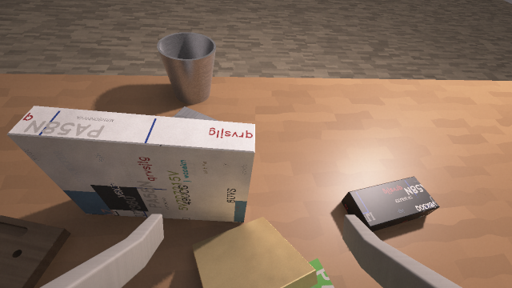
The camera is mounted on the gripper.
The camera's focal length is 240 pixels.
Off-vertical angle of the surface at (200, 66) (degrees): 8
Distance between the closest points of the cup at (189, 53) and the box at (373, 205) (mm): 231
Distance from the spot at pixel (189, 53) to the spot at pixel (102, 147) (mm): 240
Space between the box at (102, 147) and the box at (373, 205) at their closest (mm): 110
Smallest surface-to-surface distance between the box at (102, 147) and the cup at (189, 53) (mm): 138
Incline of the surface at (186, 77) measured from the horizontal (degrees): 82
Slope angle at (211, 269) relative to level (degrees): 39
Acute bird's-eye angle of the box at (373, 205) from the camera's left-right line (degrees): 17
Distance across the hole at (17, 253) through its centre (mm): 6
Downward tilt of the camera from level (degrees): 49
